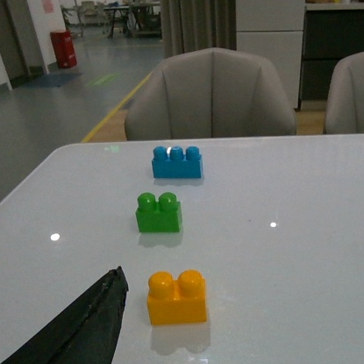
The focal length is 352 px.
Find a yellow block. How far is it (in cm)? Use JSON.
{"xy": [177, 297], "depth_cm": 37.4}
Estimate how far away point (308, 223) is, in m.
0.561
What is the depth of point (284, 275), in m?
0.460
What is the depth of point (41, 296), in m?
0.444
